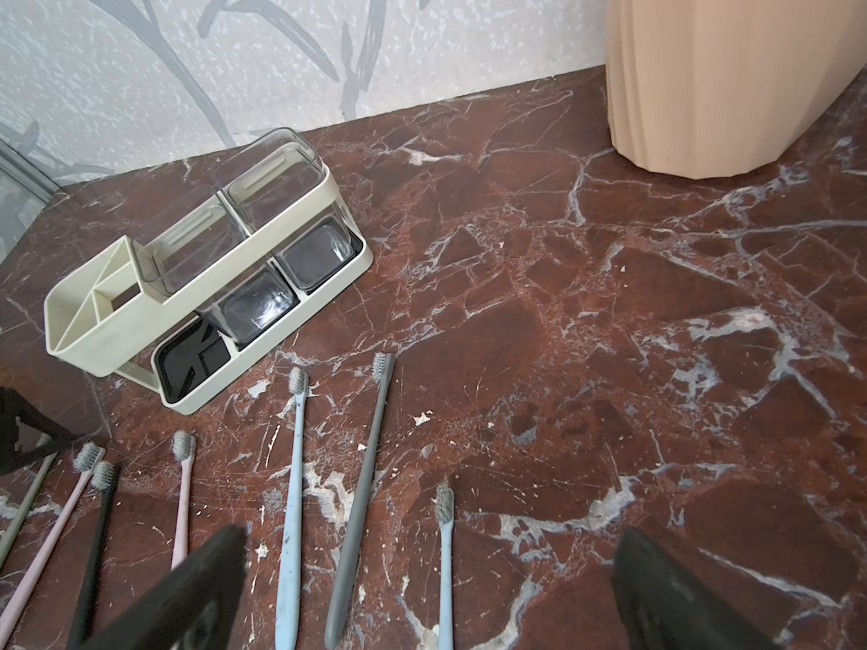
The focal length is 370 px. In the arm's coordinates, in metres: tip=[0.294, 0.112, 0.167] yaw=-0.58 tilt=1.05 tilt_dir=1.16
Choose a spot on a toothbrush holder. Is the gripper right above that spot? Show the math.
Toothbrush holder: pixel (81, 318)
Going straight down, the gripper lands at: (498, 566)
Gap right in the picture ≈ -0.268 m
Gap up in the picture ≈ 0.137 m
Picture right, in the arm's axes = (cos(yaw), sin(yaw)) = (cos(-0.58), sin(-0.58)) = (0.836, -0.548)
Picture up, in the arm's axes = (-sin(yaw), cos(yaw)) = (0.548, 0.836)
Move = gap right × picture right + gap up × picture up = -0.268 × (0.836, -0.548) + 0.137 × (0.548, 0.836) = (-0.149, 0.261) m
Target = tip + move = (0.294, 0.112) + (-0.149, 0.261) = (0.145, 0.373) m
Length of the move = √((-0.149)² + 0.261²) = 0.301 m
Lined up (within 0.02 m)? 0.301 ≥ 0.02, so no
